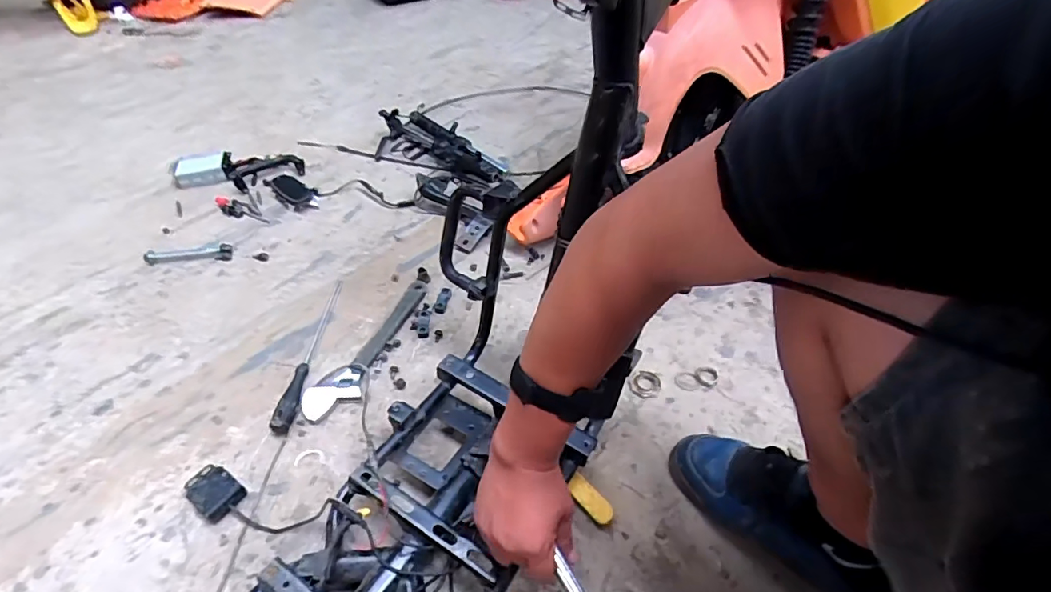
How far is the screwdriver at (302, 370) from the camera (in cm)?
79.3
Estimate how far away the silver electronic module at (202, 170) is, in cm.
114.1
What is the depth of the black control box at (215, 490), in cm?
62.6
